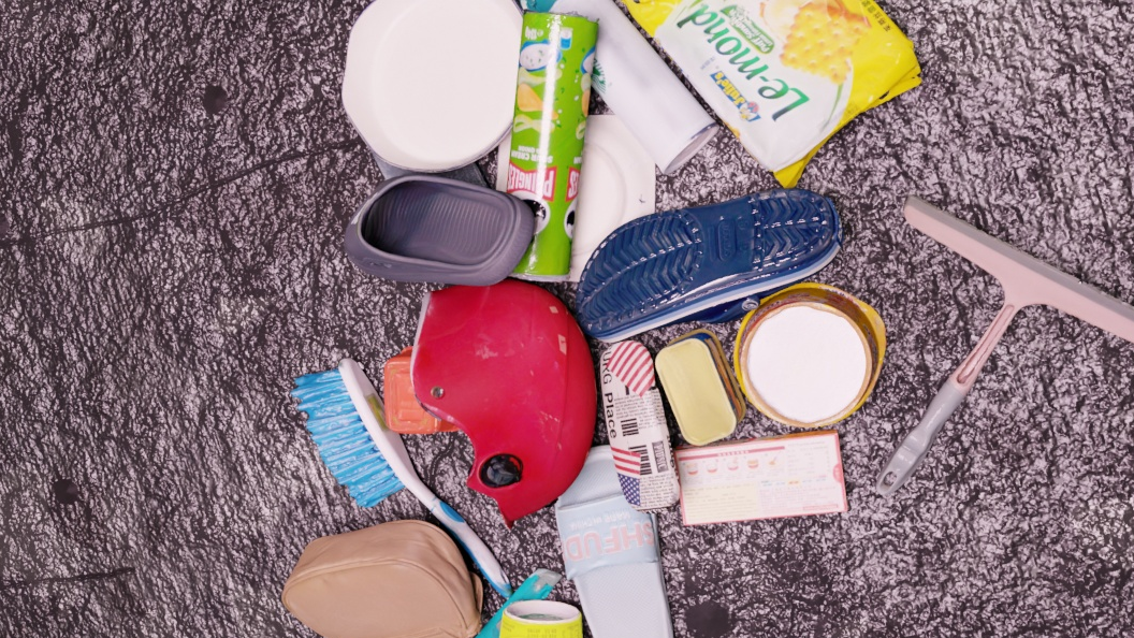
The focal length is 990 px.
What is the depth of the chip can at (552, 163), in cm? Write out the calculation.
Opposite edges: (561, 15), (530, 280)
Actual size parallel to the image plane ≈ 24.5 cm
Size in the image = √((561 - 530)² + (280 - 15)²) = 267 px
Depth = focal length · actual size / size in the image = 990 · 24.5 / 267 = 90.8 cm
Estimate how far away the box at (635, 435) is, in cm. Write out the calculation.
Opposite edges: (619, 342), (653, 511)
Actual size parallel to the image plane ≈ 16.2 cm
Size in the image = √((653 - 619)² + (511 - 342)²) = 172 px
Depth = focal length · actual size / size in the image = 990 · 16.2 / 172 = 93.2 cm
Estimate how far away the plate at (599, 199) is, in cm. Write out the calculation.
Opposite edges: (614, 116), (526, 279)
Actual size parallel to the image plane ≈ 18.3 cm
Size in the image = √((614 - 526)² + (279 - 116)²) = 185 px
Depth = focal length · actual size / size in the image = 990 · 18.3 / 185 = 97.9 cm
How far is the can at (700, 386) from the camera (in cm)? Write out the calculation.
Opposite edges: (679, 336), (721, 440)
Actual size parallel to the image plane ≈ 10.6 cm
Size in the image = √((721 - 679)² + (440 - 336)²) = 112 px
Depth = focal length · actual size / size in the image = 990 · 10.6 / 112 = 93.7 cm
